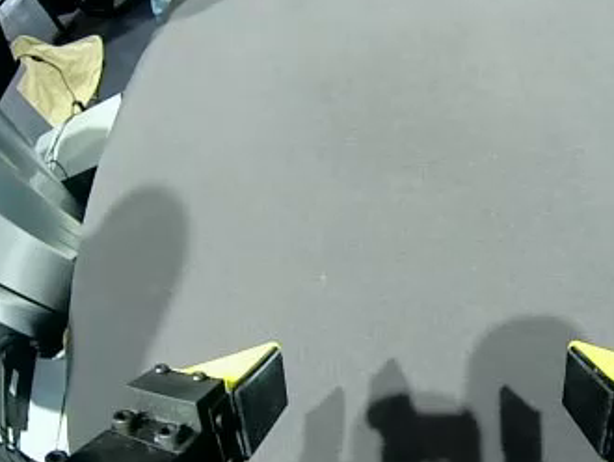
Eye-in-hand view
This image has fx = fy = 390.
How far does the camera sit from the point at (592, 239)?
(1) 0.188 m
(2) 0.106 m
1
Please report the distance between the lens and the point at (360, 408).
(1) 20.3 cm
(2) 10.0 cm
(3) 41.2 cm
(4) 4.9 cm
1
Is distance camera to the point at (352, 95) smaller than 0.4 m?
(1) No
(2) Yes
2
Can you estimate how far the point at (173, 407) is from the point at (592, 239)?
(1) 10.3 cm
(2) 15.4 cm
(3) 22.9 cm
3
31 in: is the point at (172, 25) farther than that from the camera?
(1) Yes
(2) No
2
